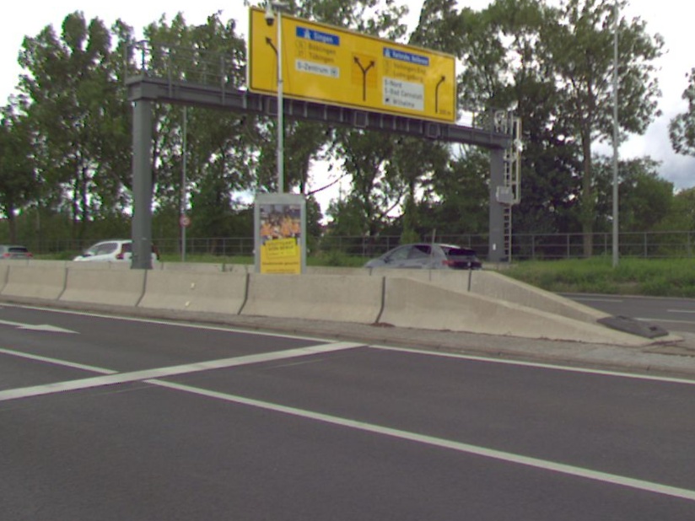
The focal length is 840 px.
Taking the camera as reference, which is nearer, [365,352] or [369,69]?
[365,352]

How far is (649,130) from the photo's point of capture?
38764mm

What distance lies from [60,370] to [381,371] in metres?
4.56

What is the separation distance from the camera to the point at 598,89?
41.1 m

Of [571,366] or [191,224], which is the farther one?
[191,224]

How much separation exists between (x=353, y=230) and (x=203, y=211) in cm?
1707

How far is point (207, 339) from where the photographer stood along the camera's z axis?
14796mm

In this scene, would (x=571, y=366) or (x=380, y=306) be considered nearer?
(x=571, y=366)

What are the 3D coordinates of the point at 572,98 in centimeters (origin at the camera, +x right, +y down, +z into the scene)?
(1145, -804, 4153)

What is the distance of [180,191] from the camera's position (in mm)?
65327

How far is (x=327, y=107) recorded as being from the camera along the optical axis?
2752 cm

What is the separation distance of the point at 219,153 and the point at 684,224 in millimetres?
34295

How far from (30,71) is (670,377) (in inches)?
2708

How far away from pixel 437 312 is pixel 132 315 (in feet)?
27.4

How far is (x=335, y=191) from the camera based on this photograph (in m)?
57.8

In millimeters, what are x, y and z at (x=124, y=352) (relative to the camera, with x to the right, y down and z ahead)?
(-3396, 1384, 13973)

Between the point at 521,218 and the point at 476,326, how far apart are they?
29966 millimetres

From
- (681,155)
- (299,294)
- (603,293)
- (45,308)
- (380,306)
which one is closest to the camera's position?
(380,306)

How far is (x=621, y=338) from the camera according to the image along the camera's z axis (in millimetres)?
10404

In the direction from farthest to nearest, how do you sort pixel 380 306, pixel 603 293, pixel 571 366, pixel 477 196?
pixel 477 196 → pixel 603 293 → pixel 380 306 → pixel 571 366

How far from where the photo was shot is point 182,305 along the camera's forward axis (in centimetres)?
1716

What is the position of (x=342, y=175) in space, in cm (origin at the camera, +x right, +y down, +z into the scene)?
(-26, -571, 5919)

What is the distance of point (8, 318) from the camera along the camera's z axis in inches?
849
